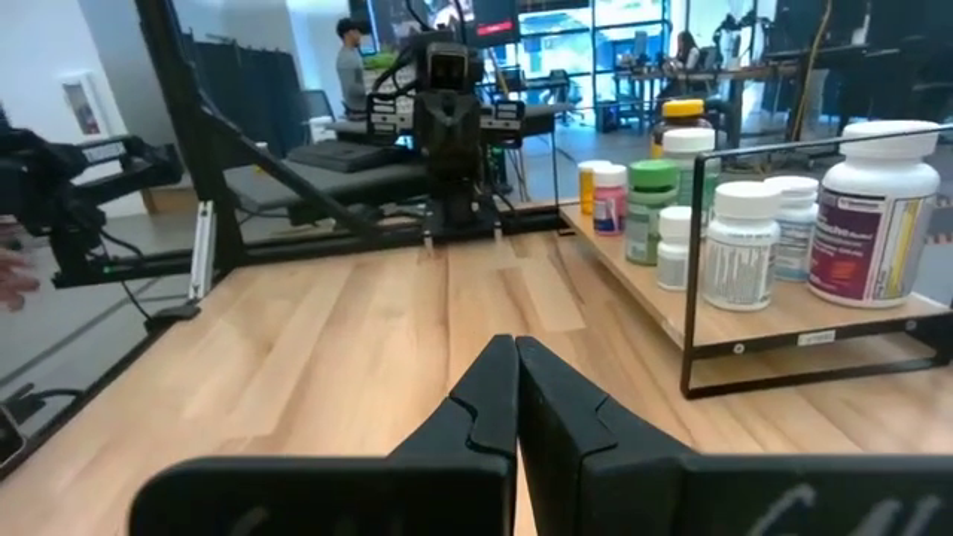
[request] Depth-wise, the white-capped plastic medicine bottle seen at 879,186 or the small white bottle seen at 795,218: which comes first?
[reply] The white-capped plastic medicine bottle, by the look of it.
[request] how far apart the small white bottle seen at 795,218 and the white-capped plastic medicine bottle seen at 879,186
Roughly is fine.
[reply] Estimated: 7 centimetres.
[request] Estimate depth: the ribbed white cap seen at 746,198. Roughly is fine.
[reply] I'd say 35 centimetres.
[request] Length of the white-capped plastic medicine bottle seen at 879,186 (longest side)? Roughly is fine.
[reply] That's around 13 centimetres.
